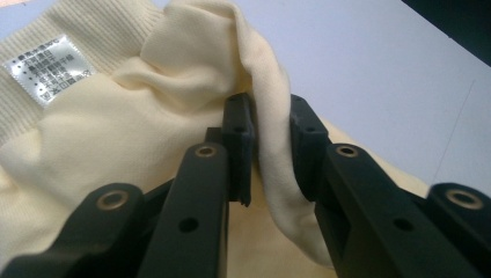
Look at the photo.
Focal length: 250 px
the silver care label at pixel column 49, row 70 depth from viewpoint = 13.6 centimeters
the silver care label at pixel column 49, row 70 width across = 3.4 centimeters
